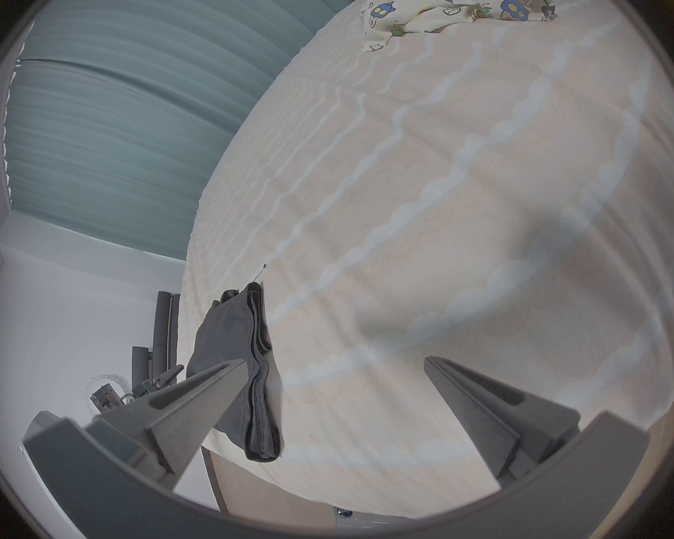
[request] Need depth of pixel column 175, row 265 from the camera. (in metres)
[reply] 1.906
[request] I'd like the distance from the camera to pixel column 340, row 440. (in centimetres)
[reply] 12.6
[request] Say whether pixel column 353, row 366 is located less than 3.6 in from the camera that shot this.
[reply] no
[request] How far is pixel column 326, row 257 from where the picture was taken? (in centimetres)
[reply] 18.4
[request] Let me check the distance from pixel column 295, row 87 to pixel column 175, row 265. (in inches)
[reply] 94.3
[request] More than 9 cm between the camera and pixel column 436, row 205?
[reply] yes
